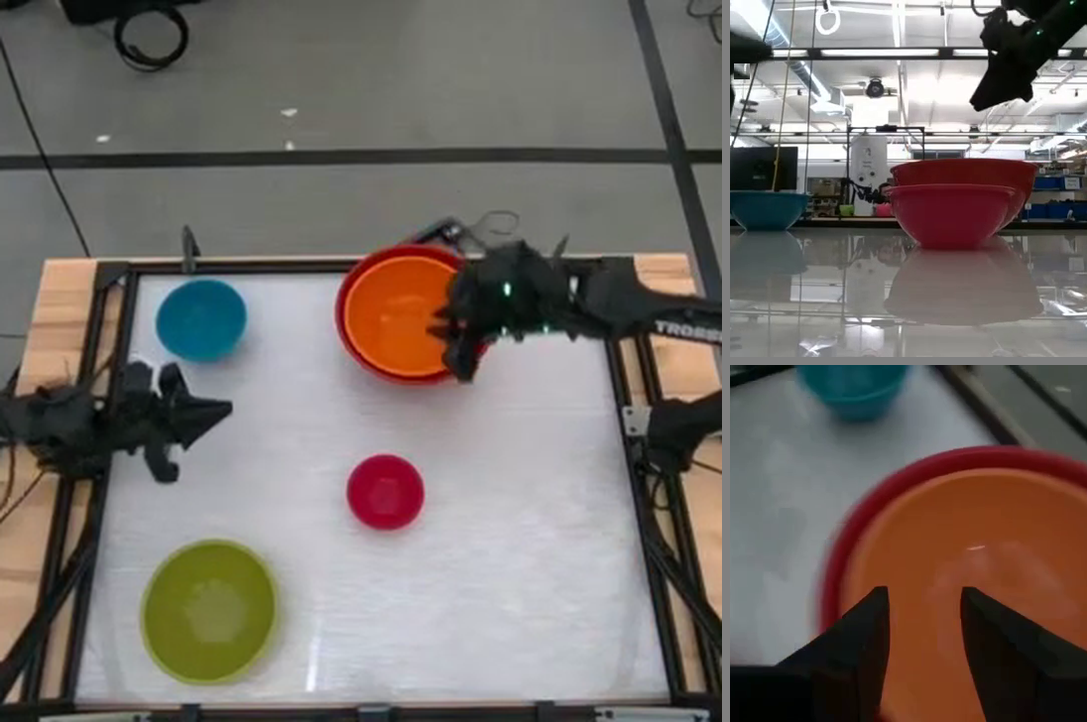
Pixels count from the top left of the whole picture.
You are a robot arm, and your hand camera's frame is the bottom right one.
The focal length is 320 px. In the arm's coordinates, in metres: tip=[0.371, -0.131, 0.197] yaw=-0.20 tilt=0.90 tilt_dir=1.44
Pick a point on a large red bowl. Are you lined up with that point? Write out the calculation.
Large red bowl: pixel (832, 579)
Spot straight below the gripper: (922, 670)
Offset right in the picture: about -0.064 m
Offset up in the picture: about 0.060 m
Picture right, in the arm's axes = (cos(yaw), sin(yaw)) = (cos(-0.20), sin(-0.20)) = (0.980, -0.199)
Picture up, in the arm's axes = (-sin(yaw), cos(yaw)) = (0.199, 0.980)
Move = offset right * picture right + offset up * picture up = -0.064 * (0.980, -0.199) + 0.060 * (0.199, 0.980) = (-0.051, 0.072) m
Target = tip + move = (0.371, -0.131) + (-0.051, 0.072) = (0.320, -0.059) m
Length of the move = sqrt((-0.051)^2 + 0.072^2) = 0.088 m
Lined up (within 0.02 m)? 0.088 >= 0.02, so no
